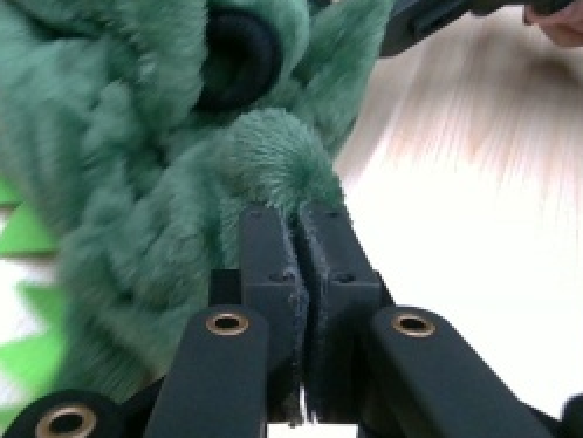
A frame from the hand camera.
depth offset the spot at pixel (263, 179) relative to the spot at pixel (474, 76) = -151 millimeters.
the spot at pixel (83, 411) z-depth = 58 millimeters.
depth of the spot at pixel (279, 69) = 166 millimeters.
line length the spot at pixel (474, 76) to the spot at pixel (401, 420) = 254 millimeters.
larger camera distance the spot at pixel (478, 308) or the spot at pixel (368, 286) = The spot at pixel (478, 308).
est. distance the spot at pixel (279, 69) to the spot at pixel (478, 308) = 122 millimeters.
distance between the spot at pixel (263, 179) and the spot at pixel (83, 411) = 82 millimeters.
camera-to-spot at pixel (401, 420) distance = 65 millimeters.
